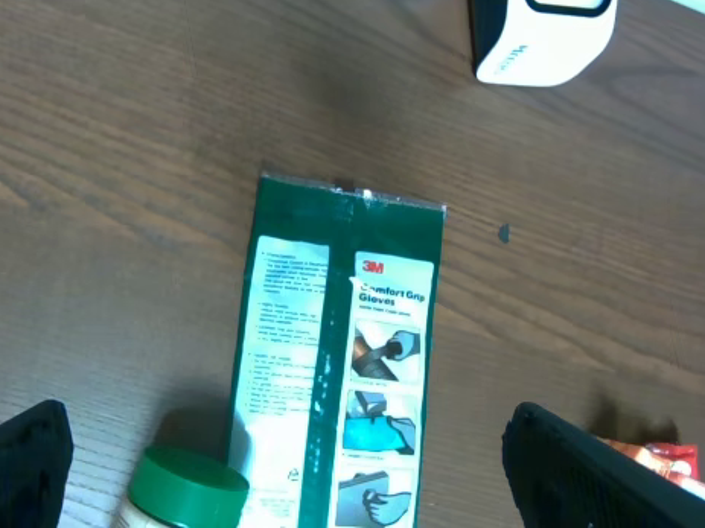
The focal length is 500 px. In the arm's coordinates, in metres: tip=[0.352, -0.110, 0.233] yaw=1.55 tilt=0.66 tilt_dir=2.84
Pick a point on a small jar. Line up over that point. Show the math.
Small jar: at (186, 490)
Spot straight below the gripper: (204, 366)
Offset right in the image ≈ -0.011 m
Offset up in the image ≈ -0.059 m
Image right, in the arm's axes = (cos(yaw), sin(yaw)) = (cos(1.55), sin(1.55)) = (0.021, 1.000)
Image up, in the arm's axes = (-sin(yaw), cos(yaw)) = (-1.000, 0.021)
Move = offset right × image right + offset up × image up = -0.011 × (0.021, 1.000) + (-0.059) × (-1.000, 0.021) = (0.059, -0.012) m
New position = tip + move = (0.352, -0.110) + (0.059, -0.012) = (0.411, -0.122) m
Distance to move = √(0.059² + (-0.012)²) = 0.060 m
Lined up before moving (within 0.02 m)? 0.060 ≥ 0.02, so no
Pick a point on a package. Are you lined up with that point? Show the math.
Package: at (346, 245)
Spot straight below the gripper: (204, 366)
Offset right in the image ≈ 0.096 m
Offset up in the image ≈ 0.084 m
Image right, in the arm's axes = (cos(yaw), sin(yaw)) = (cos(1.55), sin(1.55)) = (0.021, 1.000)
Image up, in the arm's axes = (-sin(yaw), cos(yaw)) = (-1.000, 0.021)
Move = offset right × image right + offset up × image up = 0.096 × (0.021, 1.000) + 0.084 × (-1.000, 0.021) = (-0.082, 0.098) m
New position = tip + move = (0.352, -0.110) + (-0.082, 0.098) = (0.270, -0.012) m
Distance to move = √((-0.082)² + 0.098²) = 0.128 m
Lined up (within 0.02 m)? 0.128 ≥ 0.02, so no
